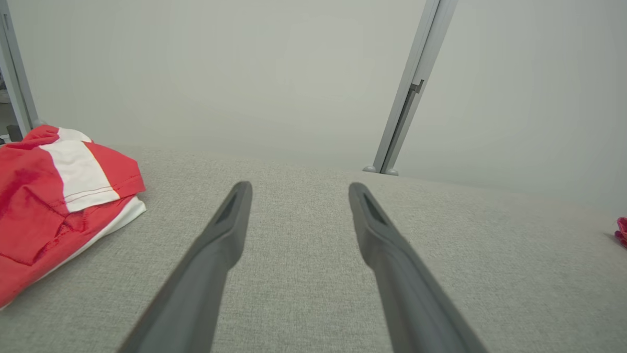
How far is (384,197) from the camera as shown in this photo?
1.248ft

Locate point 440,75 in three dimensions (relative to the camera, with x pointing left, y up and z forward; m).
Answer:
(-0.319, 0.255, 0.640)

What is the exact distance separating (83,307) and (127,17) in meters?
0.652

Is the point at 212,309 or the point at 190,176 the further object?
the point at 190,176

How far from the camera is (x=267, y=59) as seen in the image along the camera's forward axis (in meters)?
0.613

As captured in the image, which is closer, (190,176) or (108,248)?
(108,248)

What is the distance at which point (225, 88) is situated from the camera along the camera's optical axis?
646 millimetres

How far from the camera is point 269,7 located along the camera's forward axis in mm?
558

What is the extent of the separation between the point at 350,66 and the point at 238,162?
391mm

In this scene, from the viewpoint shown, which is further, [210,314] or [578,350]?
[578,350]

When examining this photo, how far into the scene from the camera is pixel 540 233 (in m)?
0.366

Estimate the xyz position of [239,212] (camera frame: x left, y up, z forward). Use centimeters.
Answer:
(2.5, -1.2, 8.6)

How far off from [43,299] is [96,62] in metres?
0.661

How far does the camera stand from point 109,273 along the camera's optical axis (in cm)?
20.6

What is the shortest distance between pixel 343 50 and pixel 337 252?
1.691 ft

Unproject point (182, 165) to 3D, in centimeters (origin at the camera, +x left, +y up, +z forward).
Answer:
(19.6, 1.6, 37.5)

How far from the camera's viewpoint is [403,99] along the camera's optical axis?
0.672 meters

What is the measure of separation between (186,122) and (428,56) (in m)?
0.651

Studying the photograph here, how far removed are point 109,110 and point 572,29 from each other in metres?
1.197

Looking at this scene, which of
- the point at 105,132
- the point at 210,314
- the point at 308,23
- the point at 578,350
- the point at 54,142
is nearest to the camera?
the point at 210,314

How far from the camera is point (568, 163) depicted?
0.773 meters

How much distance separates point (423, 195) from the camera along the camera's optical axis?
0.409 meters

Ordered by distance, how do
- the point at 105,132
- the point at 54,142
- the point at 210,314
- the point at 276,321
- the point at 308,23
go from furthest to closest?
the point at 105,132 → the point at 308,23 → the point at 54,142 → the point at 276,321 → the point at 210,314
